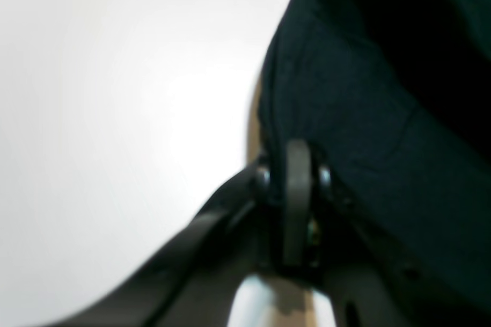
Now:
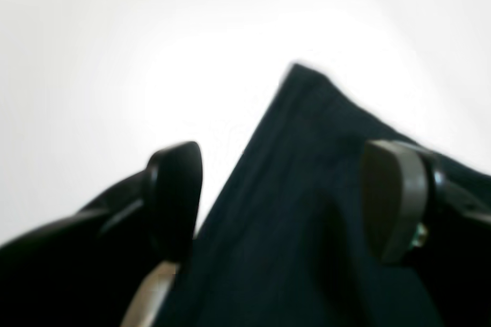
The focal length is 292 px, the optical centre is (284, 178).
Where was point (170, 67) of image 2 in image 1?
out of view
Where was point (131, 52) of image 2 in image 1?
out of view
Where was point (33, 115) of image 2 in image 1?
out of view
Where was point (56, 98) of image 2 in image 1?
out of view
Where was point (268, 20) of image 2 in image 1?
out of view
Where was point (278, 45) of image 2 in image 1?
out of view
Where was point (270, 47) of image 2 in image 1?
out of view
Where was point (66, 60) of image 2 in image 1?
out of view
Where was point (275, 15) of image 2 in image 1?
out of view
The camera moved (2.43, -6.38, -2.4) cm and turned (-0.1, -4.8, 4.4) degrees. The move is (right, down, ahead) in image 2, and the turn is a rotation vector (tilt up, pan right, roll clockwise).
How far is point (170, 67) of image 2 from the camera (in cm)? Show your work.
In image 1: out of view, so can't triangulate
Depth ≈ 16.2 cm
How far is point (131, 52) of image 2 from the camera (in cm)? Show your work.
In image 1: out of view, so can't triangulate
Depth ≈ 15.8 cm
